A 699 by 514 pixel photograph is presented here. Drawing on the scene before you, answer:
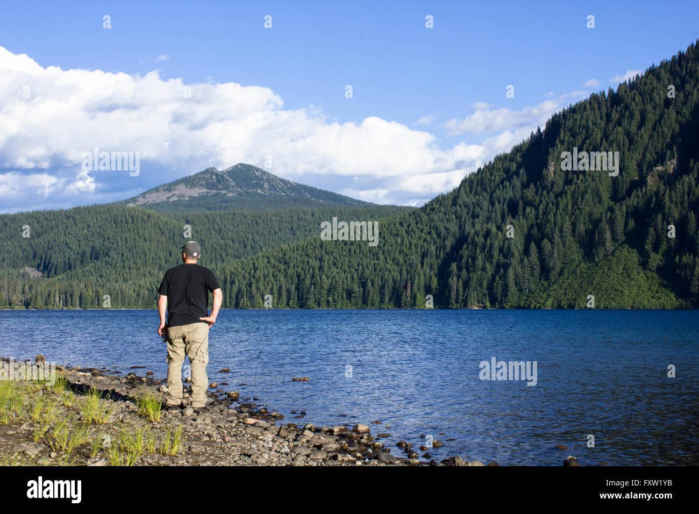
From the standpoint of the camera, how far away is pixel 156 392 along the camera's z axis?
2519 cm

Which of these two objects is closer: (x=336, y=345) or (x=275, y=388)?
(x=275, y=388)

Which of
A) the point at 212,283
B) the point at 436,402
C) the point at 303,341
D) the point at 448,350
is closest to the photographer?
the point at 212,283

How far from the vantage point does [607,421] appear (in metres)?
22.7

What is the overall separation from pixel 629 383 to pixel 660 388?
2.08m

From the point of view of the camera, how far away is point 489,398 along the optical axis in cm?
2811

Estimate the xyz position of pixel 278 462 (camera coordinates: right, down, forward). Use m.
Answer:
(-1.89, 5.45, 13.87)

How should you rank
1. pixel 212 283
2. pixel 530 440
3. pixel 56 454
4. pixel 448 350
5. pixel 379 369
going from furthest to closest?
pixel 448 350
pixel 379 369
pixel 530 440
pixel 212 283
pixel 56 454

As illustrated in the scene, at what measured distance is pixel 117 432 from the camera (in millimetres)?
13781

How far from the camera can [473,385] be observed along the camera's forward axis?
3228 cm

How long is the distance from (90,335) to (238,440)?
68.7m

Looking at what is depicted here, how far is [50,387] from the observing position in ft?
67.5

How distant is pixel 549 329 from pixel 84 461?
7719cm

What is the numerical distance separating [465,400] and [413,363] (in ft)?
49.2

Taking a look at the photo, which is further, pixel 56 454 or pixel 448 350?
pixel 448 350

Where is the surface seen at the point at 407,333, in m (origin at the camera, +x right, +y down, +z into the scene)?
(8.79, 11.46, 78.69)

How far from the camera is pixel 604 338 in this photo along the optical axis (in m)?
62.6

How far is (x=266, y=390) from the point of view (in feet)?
98.8

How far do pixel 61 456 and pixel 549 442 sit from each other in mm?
16388

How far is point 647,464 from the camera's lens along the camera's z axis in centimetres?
1689

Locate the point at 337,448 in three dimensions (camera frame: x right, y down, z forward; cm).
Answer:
(-38, 624, 1705)

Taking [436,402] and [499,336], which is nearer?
[436,402]

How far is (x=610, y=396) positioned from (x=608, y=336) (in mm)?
42489
